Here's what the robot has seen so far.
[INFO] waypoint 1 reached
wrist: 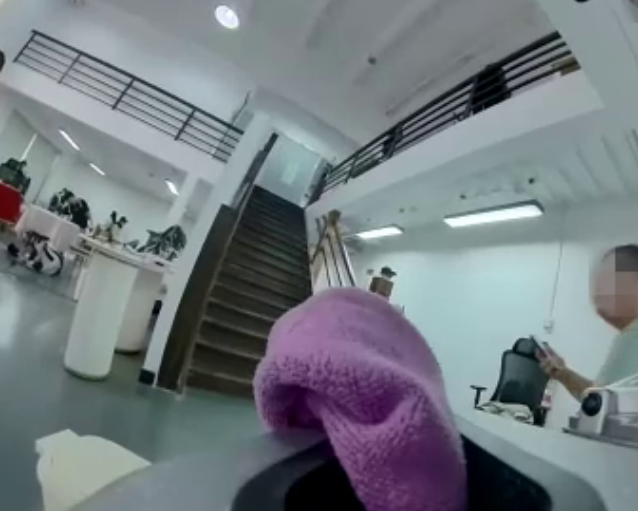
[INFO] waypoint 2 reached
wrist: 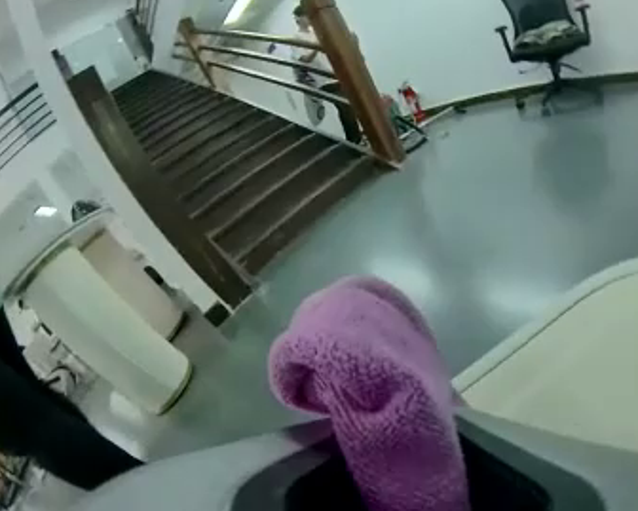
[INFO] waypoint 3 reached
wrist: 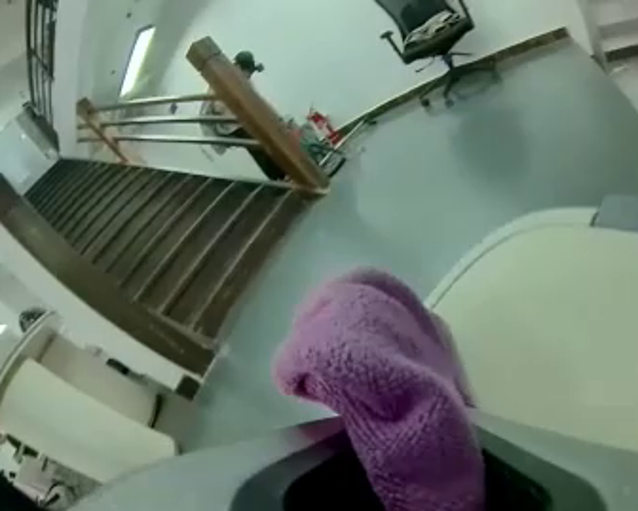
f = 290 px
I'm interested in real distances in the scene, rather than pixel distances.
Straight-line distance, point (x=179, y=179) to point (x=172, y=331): 1.7 meters.
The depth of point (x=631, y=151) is 0.5 meters.
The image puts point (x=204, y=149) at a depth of 3.9 meters.
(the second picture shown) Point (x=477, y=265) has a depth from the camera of 0.7 meters.
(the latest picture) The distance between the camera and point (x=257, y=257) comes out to 1.9 meters.
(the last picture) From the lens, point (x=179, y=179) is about 2.7 meters away.
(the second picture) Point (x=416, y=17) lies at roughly 2.2 meters from the camera.
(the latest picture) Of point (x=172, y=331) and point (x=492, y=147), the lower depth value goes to point (x=492, y=147).
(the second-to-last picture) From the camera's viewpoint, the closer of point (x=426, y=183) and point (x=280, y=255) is point (x=426, y=183).
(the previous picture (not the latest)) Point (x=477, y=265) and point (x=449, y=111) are 2.4 meters apart.
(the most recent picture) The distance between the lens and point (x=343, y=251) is 1.2 meters.
